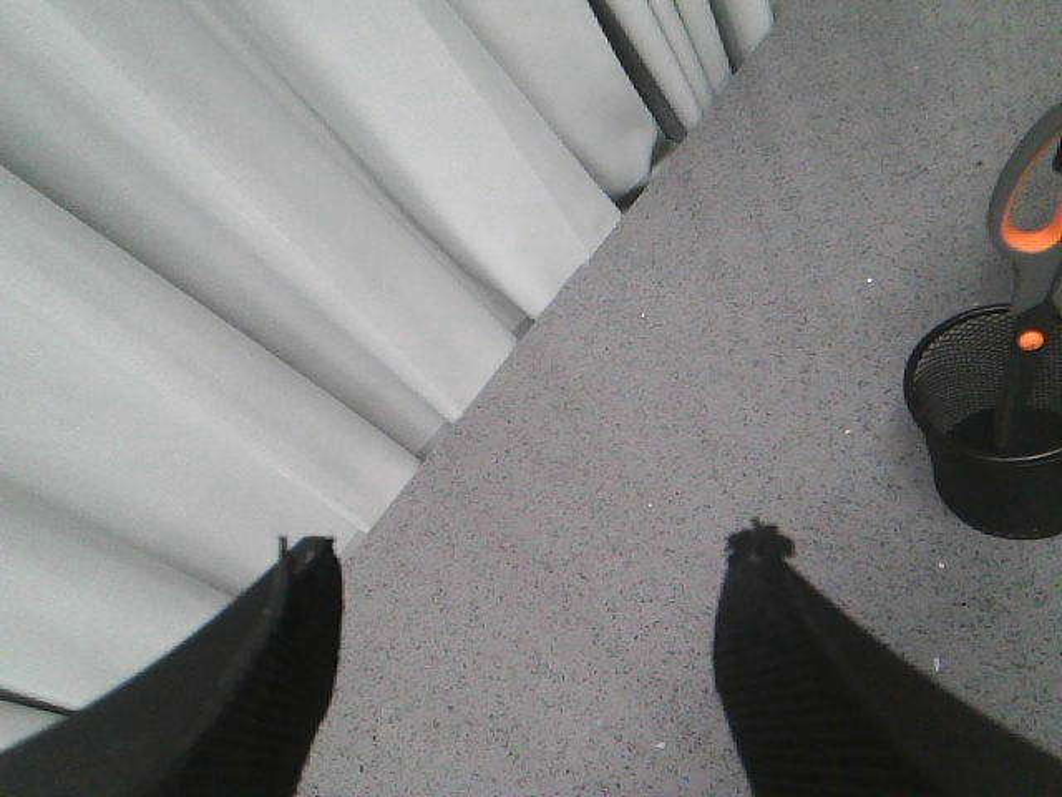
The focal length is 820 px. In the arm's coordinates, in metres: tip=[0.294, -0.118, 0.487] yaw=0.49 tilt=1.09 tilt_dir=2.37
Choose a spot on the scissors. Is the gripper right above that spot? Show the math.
Scissors: at (1034, 249)
Going straight down, the gripper lands: below the image
Error right in the image: about 0.121 m
Error up in the image: about 0.202 m
Image right, in the arm's axes = (cos(yaw), sin(yaw)) = (cos(0.49), sin(0.49)) = (0.882, 0.471)
Image up, in the arm's axes = (-sin(yaw), cos(yaw)) = (-0.471, 0.882)
Move = error right * image right + error up * image up = 0.121 * (0.882, 0.471) + 0.202 * (-0.471, 0.882) = (0.012, 0.235) m
Goal = tip + move = (0.294, -0.118) + (0.012, 0.235) = (0.306, 0.117) m
Distance to move = sqrt(0.012^2 + 0.235^2) = 0.235 m
Lined up (within 0.02 m)? 0.235 >= 0.02, so no
